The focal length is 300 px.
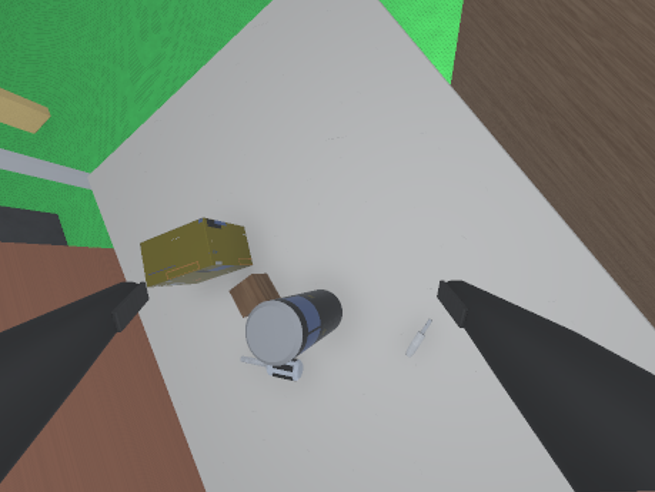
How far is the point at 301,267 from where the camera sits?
382mm

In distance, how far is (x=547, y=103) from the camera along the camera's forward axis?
2.017 feet

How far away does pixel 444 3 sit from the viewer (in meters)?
1.044

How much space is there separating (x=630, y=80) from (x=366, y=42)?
0.387 metres

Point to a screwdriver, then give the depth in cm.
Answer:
[281,371], 35.4 cm

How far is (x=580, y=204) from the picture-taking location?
28.75 inches

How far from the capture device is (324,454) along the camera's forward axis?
14.09 inches

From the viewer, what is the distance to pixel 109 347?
0.628 m

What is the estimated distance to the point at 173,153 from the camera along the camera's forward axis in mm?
460

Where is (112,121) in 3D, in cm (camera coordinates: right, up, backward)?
(-114.0, 65.5, -151.8)

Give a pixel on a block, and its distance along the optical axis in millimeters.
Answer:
[253,293], 357 millimeters

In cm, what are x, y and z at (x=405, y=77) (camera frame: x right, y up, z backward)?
(9.3, 20.2, -35.7)

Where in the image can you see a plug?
[417, 340]

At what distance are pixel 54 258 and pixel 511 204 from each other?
84.9 centimetres

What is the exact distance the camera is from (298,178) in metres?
0.391

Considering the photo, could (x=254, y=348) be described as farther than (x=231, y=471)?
No

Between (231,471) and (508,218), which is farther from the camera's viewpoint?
(231,471)

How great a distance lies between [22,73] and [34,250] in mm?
2101

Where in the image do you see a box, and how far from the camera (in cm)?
(194, 253), 33.1 cm

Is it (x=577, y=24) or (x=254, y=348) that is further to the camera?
(x=577, y=24)

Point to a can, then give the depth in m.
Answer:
[291,325], 0.237 m

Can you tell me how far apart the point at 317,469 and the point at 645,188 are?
0.689 metres
